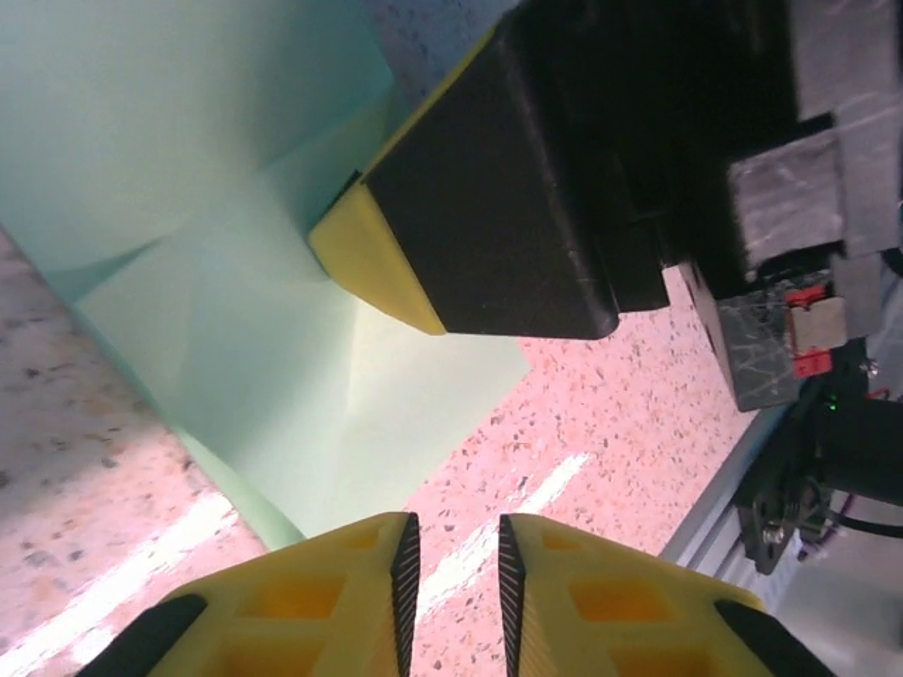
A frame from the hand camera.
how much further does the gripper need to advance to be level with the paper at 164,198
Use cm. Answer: 4.6 cm
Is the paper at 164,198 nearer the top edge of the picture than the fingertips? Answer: yes
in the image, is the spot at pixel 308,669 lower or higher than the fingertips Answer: lower
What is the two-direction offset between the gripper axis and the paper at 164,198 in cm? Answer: left: 6.2 cm, up: 4.7 cm
